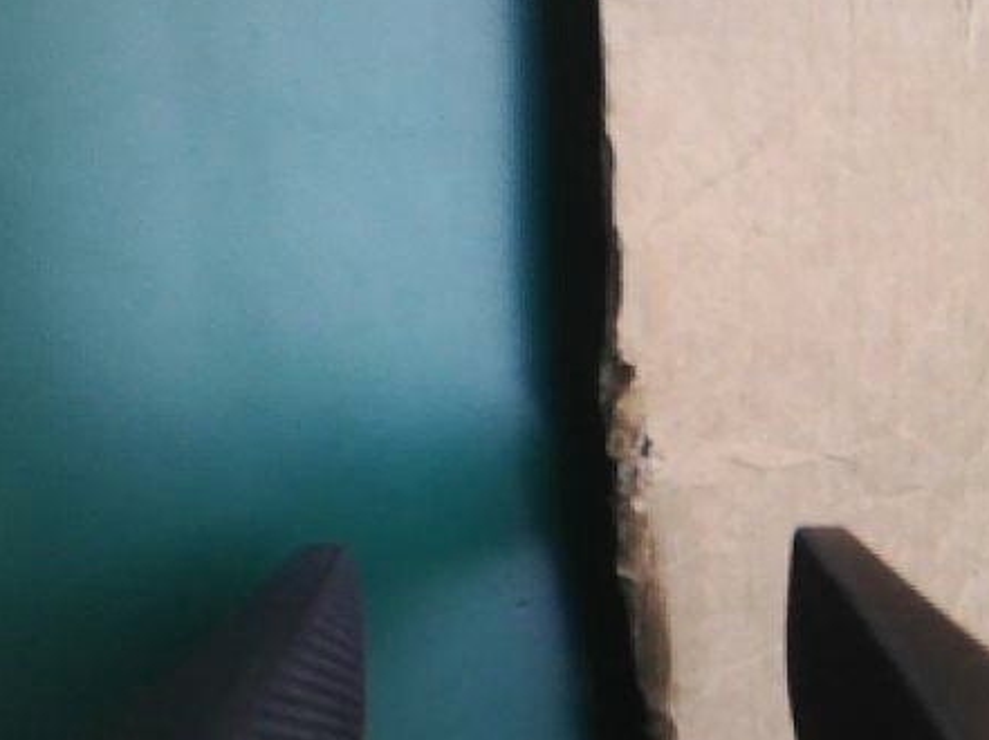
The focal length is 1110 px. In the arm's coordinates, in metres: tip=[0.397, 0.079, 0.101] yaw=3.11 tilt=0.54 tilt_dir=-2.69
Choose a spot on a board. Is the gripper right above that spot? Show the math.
Board: at (929, 247)
Spot straight below the gripper: (476, 551)
Offset right in the image ≈ 0.080 m
Offset up in the image ≈ 0.036 m
Image right, in the arm's axes = (cos(yaw), sin(yaw)) = (cos(3.11), sin(3.11)) = (-1.000, 0.032)
Image up, in the arm's axes = (-sin(yaw), cos(yaw)) = (-0.032, -1.000)
Move = offset right × image right + offset up × image up = 0.080 × (-1.000, 0.032) + 0.036 × (-0.032, -1.000) = (-0.081, -0.033) m
Target = tip + move = (0.397, 0.079) + (-0.081, -0.033) = (0.316, 0.046) m
Distance to move = √((-0.081)² + (-0.033)²) = 0.087 m
Lined up (within 0.02 m)? 0.087 ≥ 0.02, so no
